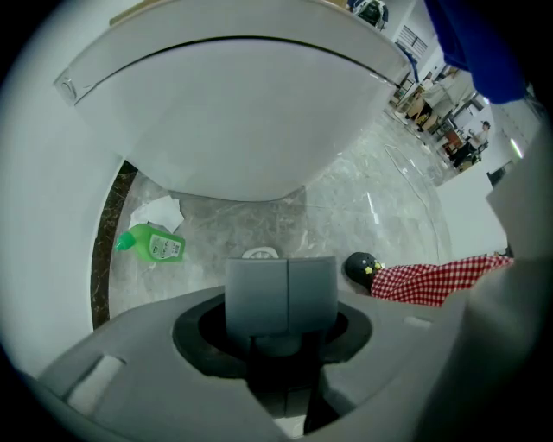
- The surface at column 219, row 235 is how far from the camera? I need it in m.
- ~0.419 m.
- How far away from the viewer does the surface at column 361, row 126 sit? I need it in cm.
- ~16.2 cm.
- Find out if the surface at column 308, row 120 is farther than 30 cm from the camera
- No.
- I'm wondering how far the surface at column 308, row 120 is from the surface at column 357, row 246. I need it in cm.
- ~48.9 cm.
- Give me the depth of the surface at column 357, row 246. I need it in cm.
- ~46.1 cm.
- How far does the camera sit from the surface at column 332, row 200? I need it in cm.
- ~51.2 cm.
